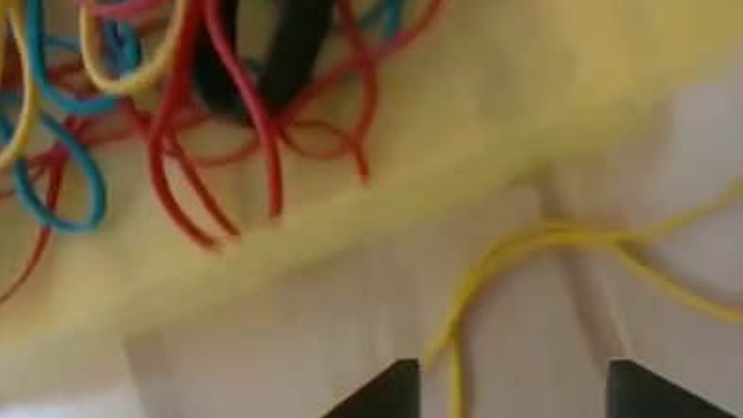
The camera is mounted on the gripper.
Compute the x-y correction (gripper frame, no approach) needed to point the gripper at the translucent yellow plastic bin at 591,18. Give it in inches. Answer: right: 0.7, up: 2.5
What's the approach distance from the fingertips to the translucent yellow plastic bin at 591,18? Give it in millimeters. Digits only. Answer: 49
